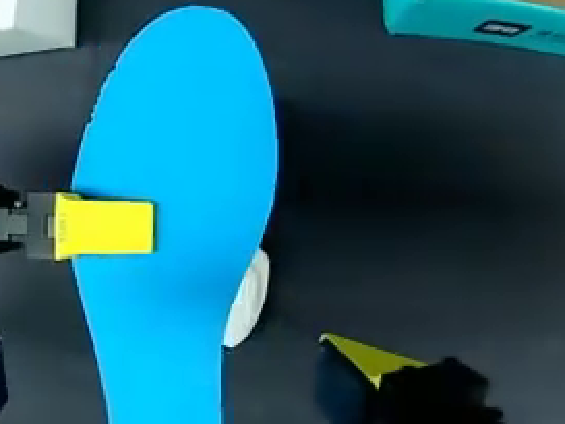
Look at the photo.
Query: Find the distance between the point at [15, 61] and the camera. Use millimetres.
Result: 499 millimetres
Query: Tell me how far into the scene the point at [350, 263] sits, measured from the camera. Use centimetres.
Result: 52.7 centimetres
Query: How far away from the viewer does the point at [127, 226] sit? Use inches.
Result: 6.5 inches
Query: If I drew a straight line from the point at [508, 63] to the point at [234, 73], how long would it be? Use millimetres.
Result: 448 millimetres
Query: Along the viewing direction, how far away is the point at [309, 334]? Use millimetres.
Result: 545 millimetres
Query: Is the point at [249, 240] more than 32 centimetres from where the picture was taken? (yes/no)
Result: no
